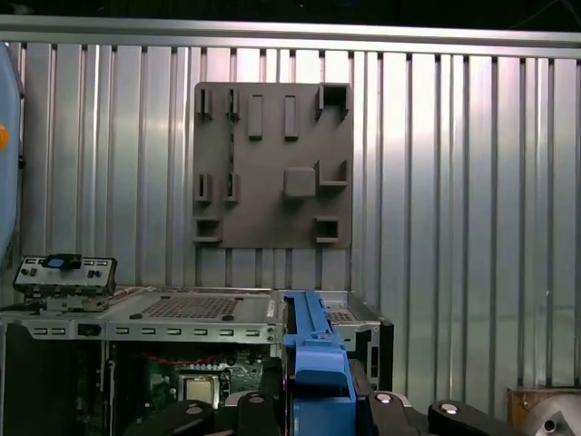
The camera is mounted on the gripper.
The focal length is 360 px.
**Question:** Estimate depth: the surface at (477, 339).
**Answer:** Approximately 48.6 cm.

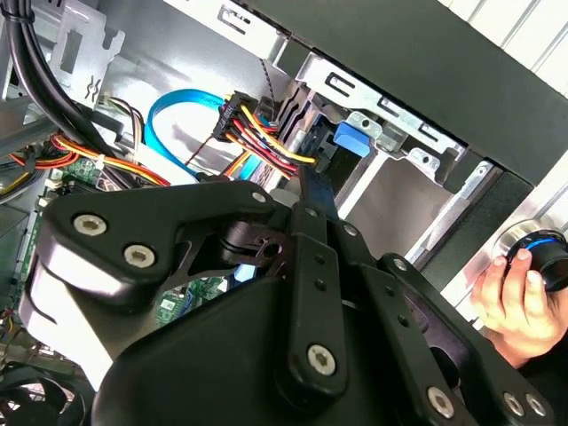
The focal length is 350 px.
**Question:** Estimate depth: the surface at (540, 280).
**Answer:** Approximately 34.8 cm.

